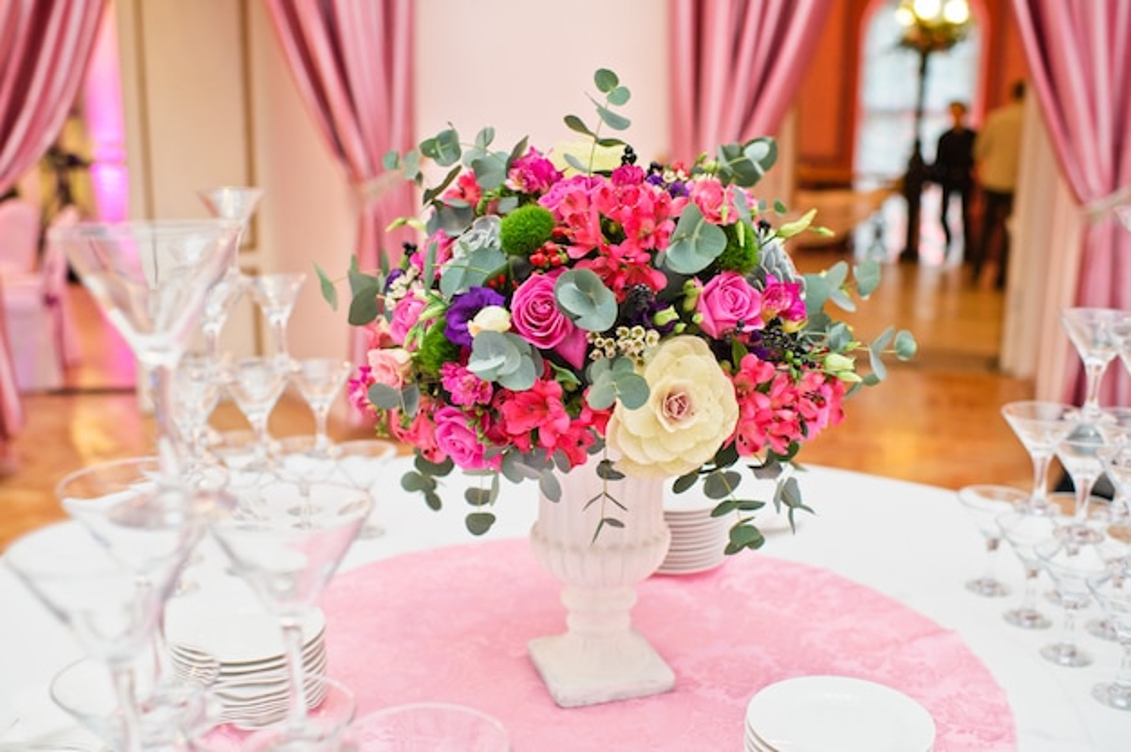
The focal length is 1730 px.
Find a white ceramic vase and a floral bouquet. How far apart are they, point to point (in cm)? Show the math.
White ceramic vase: pixel (600, 588), depth ≈ 152.5 cm
Floral bouquet: pixel (606, 320), depth ≈ 136.1 cm
Difference in the image plane ≈ 23.0 cm
Depth difference = 152.5 - 136.1 = 16.4 cm
Straight-line distance = √(difference in the image plane² + depth difference²) = √(23.0² + 16.4²) = 28.2 cm
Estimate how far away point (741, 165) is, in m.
1.560
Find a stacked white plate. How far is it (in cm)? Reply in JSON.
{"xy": [241, 655], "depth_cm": 145.2}
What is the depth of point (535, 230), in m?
1.415
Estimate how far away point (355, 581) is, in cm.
178.9
